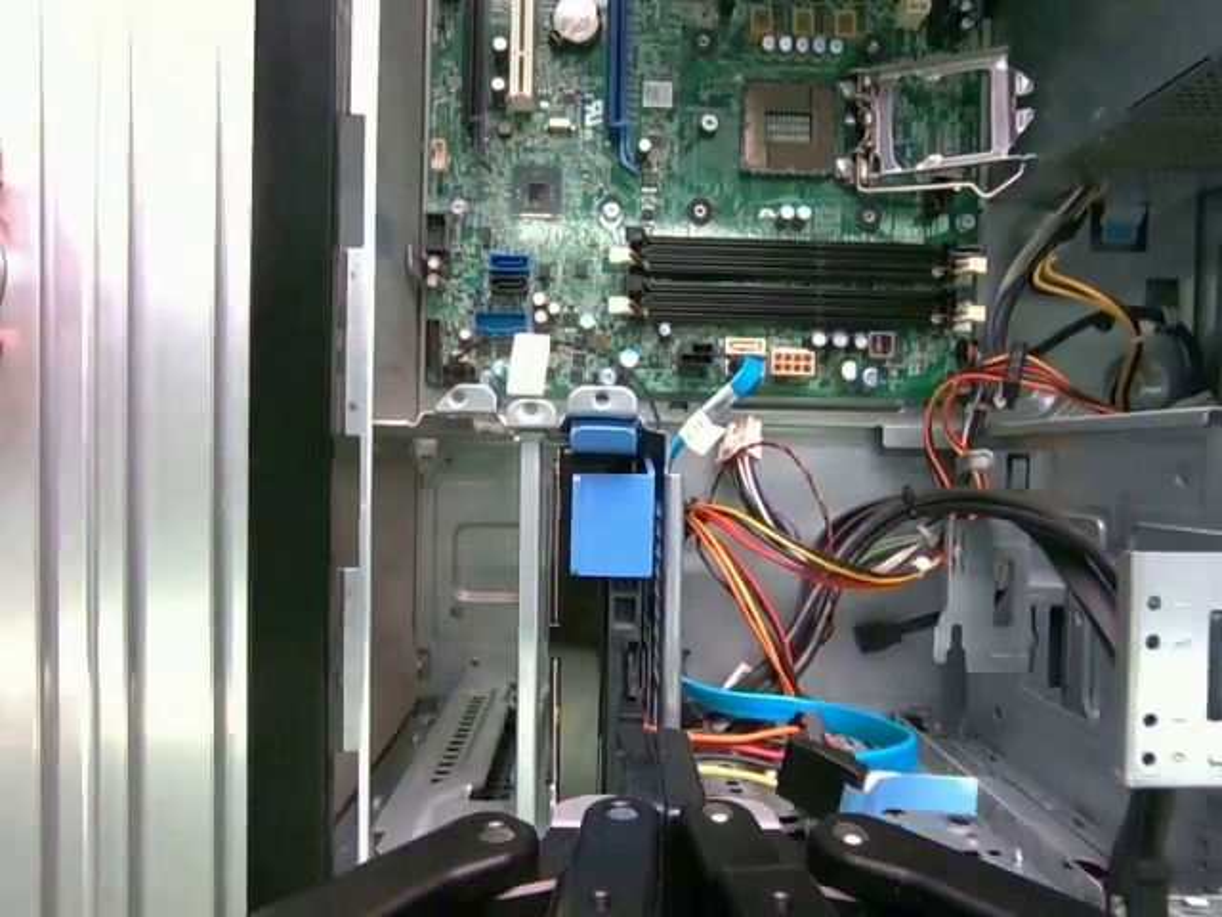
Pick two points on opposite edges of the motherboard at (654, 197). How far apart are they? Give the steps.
Real size ≈ 24.2 cm
Opposite edges: (427, 196), (979, 200)
Size in pixels = √((979 - 427)² + (200 - 196)²) = 552 px
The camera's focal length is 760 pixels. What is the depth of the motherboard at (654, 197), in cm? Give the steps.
Depth = focal length × real size / size in pixels = 760 × 24.2 / 552 = 33.3 cm
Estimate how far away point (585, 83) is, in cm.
32.8
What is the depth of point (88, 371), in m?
0.343
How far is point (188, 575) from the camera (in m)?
0.347
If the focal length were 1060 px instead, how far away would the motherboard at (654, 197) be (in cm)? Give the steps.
Depth = focal length × real size / size in pixels = 1060 × 24.2 / 552 = 46.5 cm
